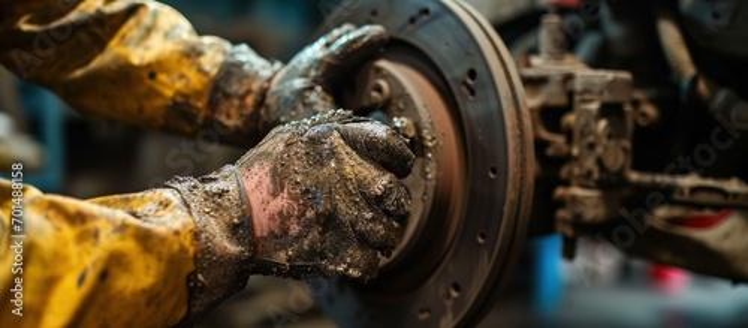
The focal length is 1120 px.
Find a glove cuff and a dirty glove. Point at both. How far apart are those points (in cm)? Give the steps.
Glove cuff: pixel (240, 96), depth ≈ 99.6 cm
Dirty glove: pixel (326, 196), depth ≈ 77.2 cm
Offset in the image plane ≈ 12.0 cm
Depth offset = 99.6 - 77.2 = 22.4 cm
Total distance = √(offset in the image plane² + depth offset²) = √(12.0² + 22.4²) = 25.4 cm
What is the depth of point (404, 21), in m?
0.950
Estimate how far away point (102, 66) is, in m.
0.997
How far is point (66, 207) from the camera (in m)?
0.722
